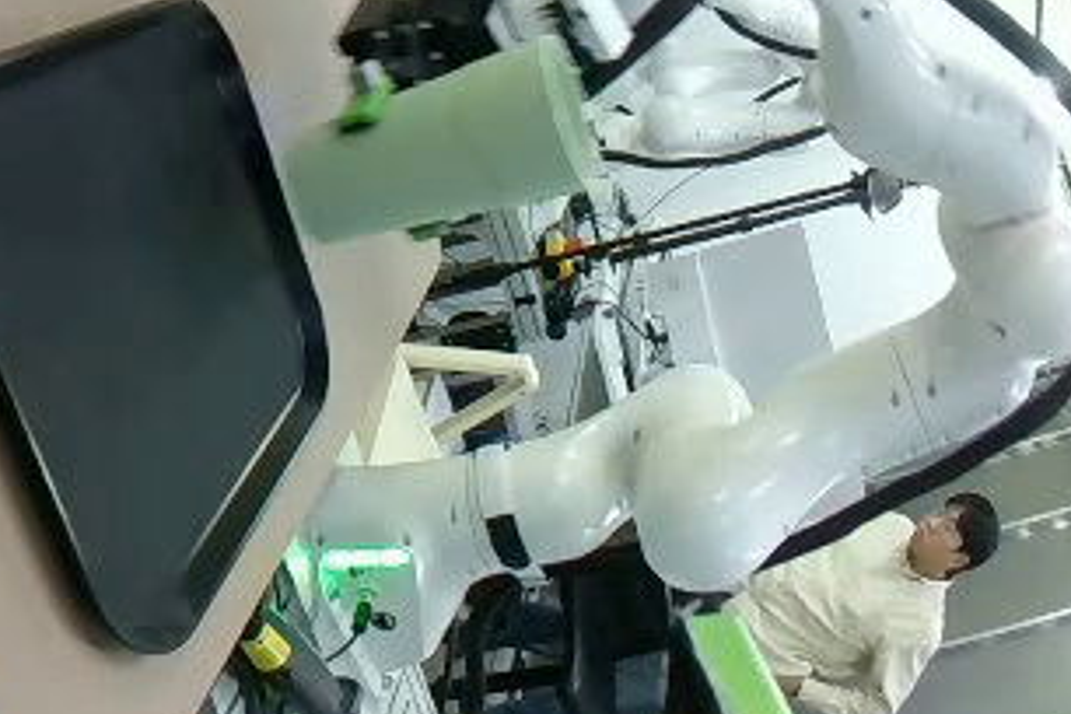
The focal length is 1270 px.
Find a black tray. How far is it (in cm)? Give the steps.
Pixel: (120, 250)
Edges: (51, 40), (227, 568)
Size in the image = √((227 - 51)² + (568 - 40)²) = 557 px
Actual size ≈ 26.4 cm
Distance = focal length · actual size / size in the image = 1270 · 26.4 / 557 = 60.2 cm
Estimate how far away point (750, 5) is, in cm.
225.8
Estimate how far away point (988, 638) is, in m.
3.548
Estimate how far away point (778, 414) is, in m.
0.940
